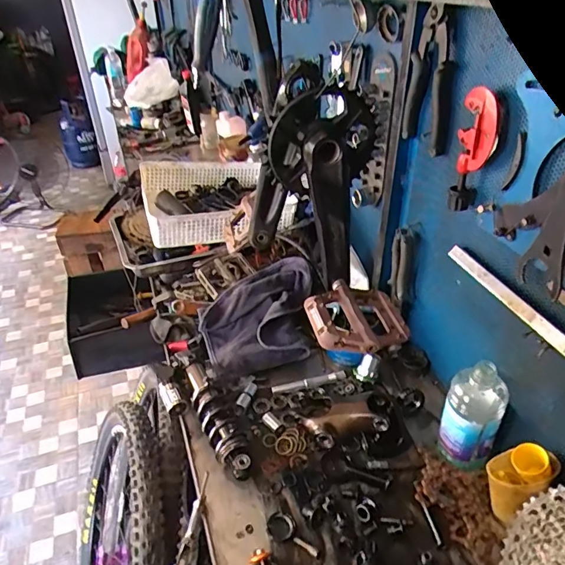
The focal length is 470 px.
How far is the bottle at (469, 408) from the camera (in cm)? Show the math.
Endpoints: (490, 361), (455, 466)
True span ≈ 15.3 cm
Span in pixels = √((490 - 455)² + (466 - 361)²) = 111 px
Distance = focal length × true span / span in pixels = 470 × 15.3 / 111 = 64.8 cm
